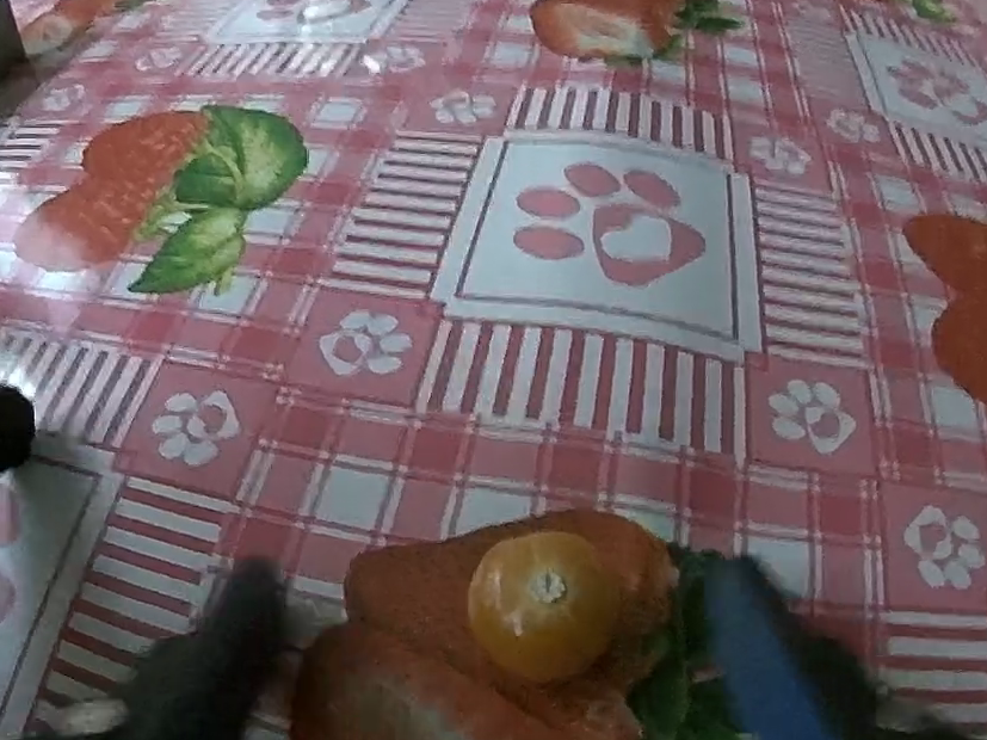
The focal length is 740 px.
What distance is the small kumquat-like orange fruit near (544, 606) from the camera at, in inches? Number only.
3.7
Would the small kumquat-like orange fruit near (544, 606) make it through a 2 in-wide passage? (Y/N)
Y
